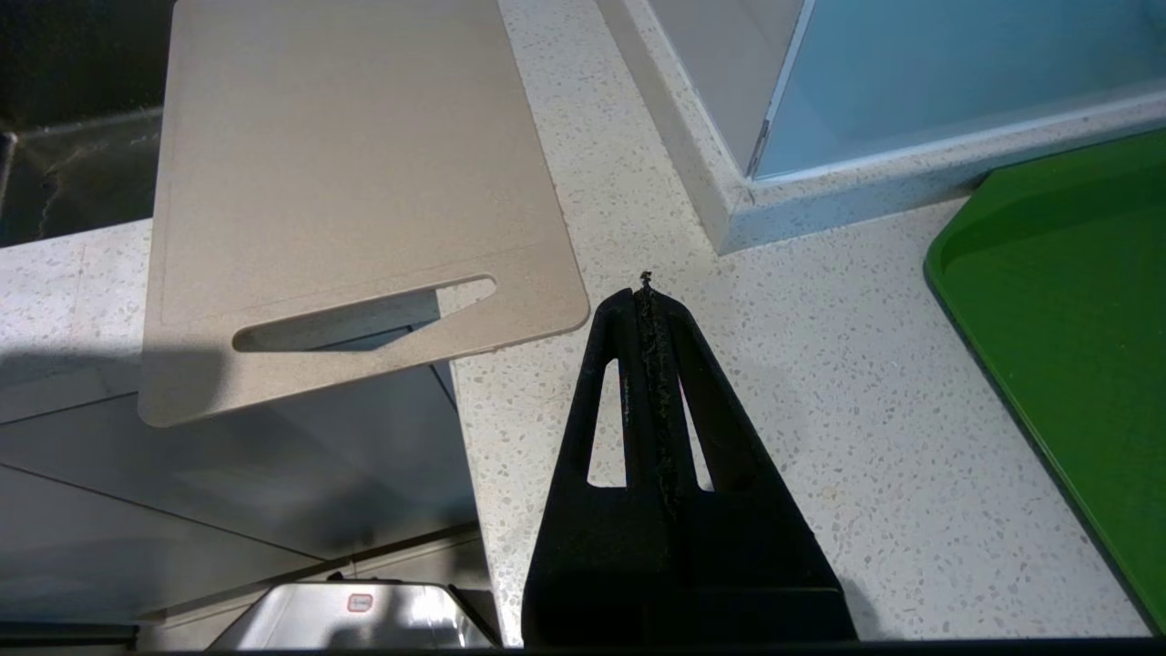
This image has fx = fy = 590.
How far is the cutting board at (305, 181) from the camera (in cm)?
37.8
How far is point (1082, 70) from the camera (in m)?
0.318
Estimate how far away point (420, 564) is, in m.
1.054
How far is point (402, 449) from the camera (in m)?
0.581
